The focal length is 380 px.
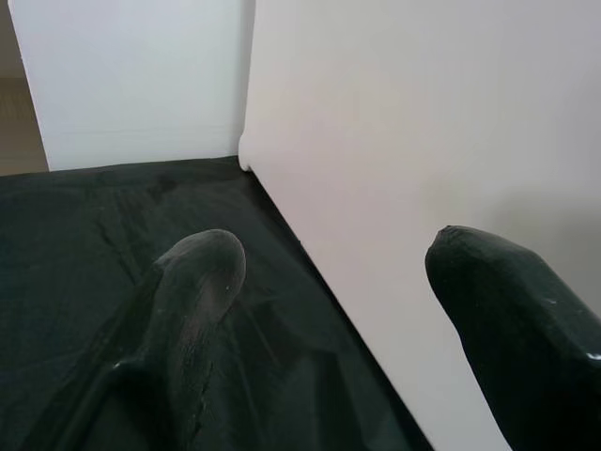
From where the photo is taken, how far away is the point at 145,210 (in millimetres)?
410

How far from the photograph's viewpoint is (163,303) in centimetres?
6.4

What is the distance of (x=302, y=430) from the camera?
0.229 meters

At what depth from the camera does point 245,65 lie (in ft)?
1.729

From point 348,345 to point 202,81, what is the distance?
0.389m

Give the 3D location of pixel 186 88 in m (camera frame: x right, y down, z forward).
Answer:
(-0.151, -0.180, 0.498)

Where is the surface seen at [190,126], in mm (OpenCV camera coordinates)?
(-153, -137, 521)

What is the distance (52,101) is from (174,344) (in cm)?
48.3

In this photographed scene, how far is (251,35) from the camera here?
1.682 feet

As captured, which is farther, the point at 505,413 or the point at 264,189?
the point at 264,189

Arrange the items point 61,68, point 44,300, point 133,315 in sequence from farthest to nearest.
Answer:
point 61,68
point 44,300
point 133,315

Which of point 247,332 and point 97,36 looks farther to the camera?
point 97,36

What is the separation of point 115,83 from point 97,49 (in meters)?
0.039

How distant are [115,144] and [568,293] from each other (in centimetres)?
51.7

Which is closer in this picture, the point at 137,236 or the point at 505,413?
the point at 505,413

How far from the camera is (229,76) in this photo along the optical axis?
51.8 centimetres

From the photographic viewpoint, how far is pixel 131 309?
63mm

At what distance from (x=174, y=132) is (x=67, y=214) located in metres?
0.185

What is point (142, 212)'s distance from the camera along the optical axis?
0.405m

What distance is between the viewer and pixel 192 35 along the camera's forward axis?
474 mm

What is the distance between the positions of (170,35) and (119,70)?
0.075 m

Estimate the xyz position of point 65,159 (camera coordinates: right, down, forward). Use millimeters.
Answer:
(-287, -82, 462)

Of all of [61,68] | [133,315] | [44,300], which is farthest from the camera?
[61,68]
